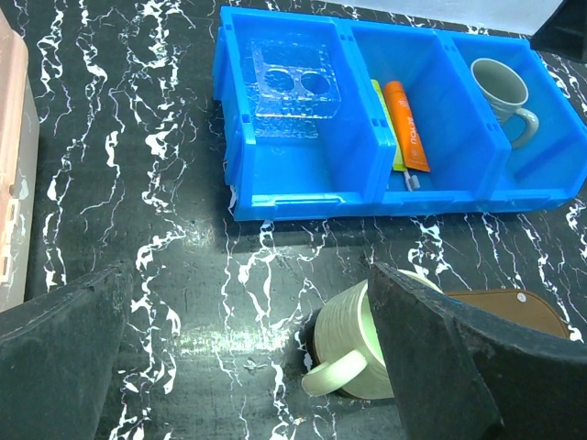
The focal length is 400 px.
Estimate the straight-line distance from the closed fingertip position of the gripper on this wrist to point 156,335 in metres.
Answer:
0.265

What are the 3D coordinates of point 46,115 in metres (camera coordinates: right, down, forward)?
(-0.295, -0.125, 0.445)

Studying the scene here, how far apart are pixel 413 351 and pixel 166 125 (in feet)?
1.482

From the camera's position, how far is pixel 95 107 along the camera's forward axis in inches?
18.51

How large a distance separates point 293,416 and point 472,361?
0.332 meters

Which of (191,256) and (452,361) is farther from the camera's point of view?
(191,256)

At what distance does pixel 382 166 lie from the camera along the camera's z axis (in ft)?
1.414

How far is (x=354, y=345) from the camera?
317 millimetres

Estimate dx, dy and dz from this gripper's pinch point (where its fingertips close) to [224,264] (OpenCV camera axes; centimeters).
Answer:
(-5.8, 2.9, 27.6)

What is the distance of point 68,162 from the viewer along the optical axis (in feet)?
1.392

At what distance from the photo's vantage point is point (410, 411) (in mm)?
114

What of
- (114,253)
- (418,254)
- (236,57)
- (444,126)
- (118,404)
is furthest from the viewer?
(444,126)

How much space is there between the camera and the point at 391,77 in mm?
606

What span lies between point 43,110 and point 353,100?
36.7 centimetres

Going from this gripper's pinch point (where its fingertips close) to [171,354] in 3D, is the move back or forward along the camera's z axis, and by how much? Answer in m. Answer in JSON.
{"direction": "forward", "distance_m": 0.217}

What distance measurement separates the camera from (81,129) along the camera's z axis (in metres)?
0.450

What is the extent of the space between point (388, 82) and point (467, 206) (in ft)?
0.739

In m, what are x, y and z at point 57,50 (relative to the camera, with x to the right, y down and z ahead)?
(-0.312, -0.224, 0.495)

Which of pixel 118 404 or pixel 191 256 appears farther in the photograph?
pixel 191 256

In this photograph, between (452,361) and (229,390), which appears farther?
(229,390)

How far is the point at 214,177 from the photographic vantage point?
47.3 centimetres

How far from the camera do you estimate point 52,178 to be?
0.411 meters

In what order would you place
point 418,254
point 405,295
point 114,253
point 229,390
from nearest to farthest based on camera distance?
point 405,295 → point 229,390 → point 114,253 → point 418,254

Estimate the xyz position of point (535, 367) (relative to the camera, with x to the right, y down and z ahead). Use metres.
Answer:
(0.038, 0.023, 0.066)

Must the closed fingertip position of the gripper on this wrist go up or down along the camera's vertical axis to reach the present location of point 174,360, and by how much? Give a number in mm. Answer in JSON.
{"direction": "down", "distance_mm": 114}

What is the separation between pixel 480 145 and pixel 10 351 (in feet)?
1.698

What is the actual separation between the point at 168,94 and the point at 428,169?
1.213 feet
